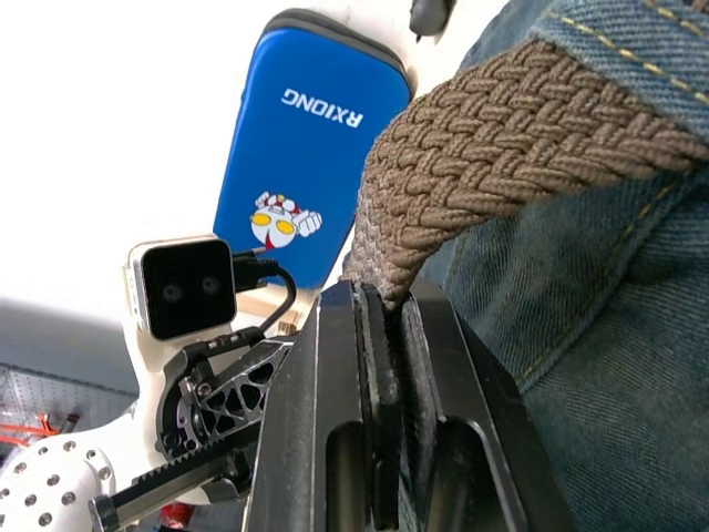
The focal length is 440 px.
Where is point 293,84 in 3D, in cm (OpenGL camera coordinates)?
(-7.7, 22.8, -55.6)

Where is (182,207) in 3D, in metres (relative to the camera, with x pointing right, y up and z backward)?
(-0.327, 0.105, -0.832)

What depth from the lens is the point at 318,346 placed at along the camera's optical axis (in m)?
0.066

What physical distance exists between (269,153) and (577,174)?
0.586 meters

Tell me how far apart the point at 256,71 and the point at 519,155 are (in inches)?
21.63

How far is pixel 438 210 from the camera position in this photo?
72 mm

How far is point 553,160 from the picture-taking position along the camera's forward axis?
0.216ft

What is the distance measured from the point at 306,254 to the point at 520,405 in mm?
672

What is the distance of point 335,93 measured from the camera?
22.26 inches

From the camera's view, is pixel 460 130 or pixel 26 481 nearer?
pixel 460 130

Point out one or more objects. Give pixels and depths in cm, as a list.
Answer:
- woven strap (521, 132): 6.7 cm

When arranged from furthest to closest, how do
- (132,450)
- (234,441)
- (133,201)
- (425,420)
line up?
1. (133,201)
2. (132,450)
3. (234,441)
4. (425,420)

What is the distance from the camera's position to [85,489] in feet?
0.683

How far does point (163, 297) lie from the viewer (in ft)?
0.630

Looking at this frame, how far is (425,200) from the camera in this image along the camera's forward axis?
73 mm

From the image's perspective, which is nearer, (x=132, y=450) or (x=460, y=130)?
(x=460, y=130)

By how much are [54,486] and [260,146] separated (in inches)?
18.97

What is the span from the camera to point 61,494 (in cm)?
20.6
